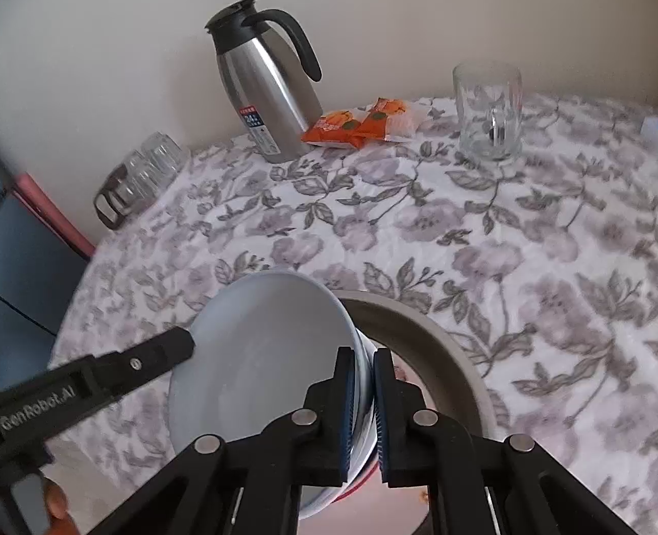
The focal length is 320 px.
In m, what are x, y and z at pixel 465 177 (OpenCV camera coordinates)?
(0.154, -0.104, 0.326)

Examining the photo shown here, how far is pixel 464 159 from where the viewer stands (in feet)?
1.133

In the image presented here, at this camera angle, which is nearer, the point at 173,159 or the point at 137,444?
the point at 137,444

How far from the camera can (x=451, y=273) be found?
0.922ft

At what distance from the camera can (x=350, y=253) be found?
0.338 meters

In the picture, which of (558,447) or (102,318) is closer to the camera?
(558,447)

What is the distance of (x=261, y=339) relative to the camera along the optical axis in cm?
16.1

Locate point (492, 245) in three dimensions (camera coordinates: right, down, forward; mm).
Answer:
(160, -22, 278)

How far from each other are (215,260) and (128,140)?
2.068ft

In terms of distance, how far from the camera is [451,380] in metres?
0.181

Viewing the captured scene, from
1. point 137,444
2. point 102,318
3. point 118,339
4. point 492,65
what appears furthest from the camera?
point 102,318

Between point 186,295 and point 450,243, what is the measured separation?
34.5 cm

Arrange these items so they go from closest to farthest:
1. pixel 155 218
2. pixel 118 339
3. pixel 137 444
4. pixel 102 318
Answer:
pixel 137 444
pixel 118 339
pixel 102 318
pixel 155 218

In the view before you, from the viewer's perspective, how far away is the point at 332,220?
37.6 cm

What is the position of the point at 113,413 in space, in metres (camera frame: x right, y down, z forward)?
(-0.326, 0.210, 0.348)

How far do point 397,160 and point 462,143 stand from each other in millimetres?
87

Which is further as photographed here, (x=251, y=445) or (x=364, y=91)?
(x=364, y=91)

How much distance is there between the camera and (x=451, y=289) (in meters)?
0.272

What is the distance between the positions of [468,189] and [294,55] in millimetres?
321

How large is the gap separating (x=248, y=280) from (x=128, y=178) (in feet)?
2.113

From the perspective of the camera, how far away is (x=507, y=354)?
0.721 ft

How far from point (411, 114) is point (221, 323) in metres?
0.378

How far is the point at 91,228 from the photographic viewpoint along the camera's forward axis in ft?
3.957
